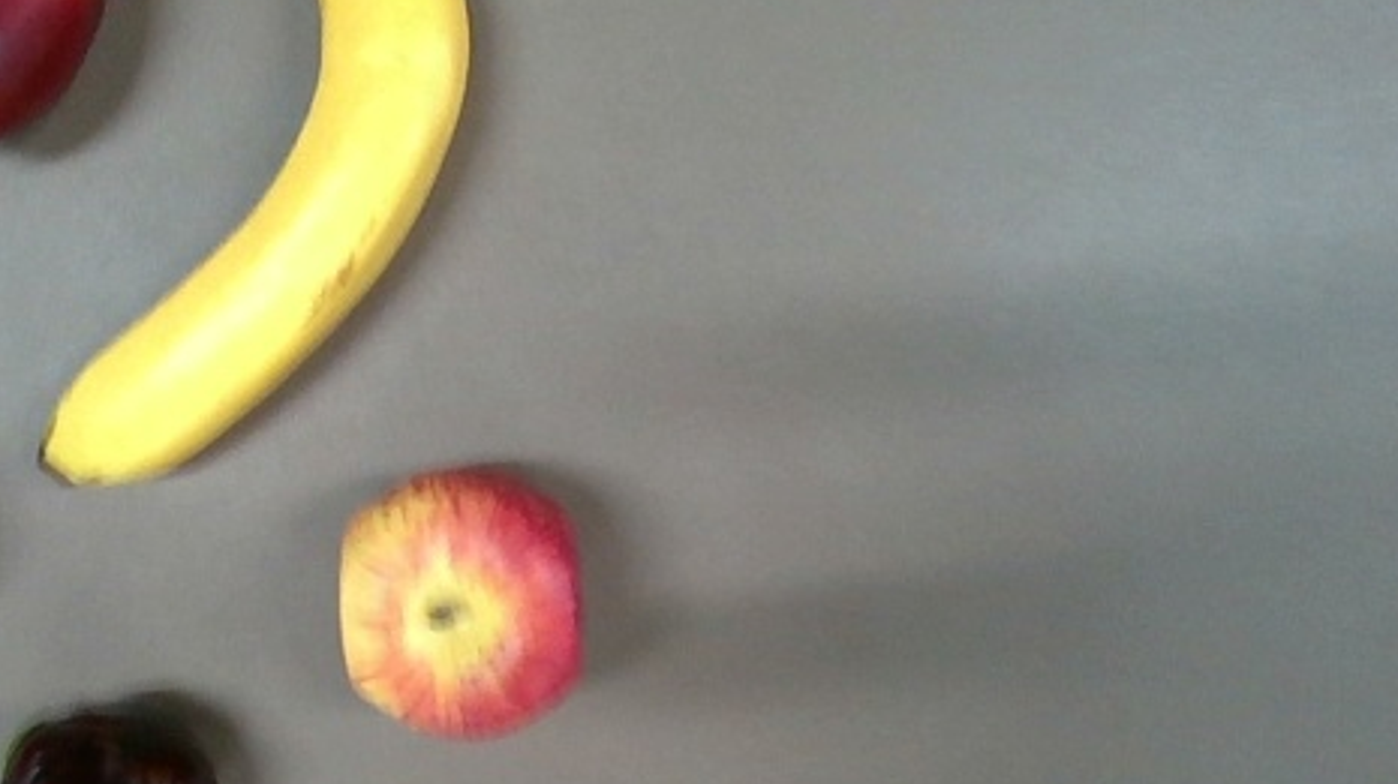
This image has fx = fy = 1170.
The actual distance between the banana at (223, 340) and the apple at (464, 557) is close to 8.8 cm.
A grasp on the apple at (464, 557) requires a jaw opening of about 6.0 cm.
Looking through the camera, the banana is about 30.6 cm away.
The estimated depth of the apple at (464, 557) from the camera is 29.0 cm.
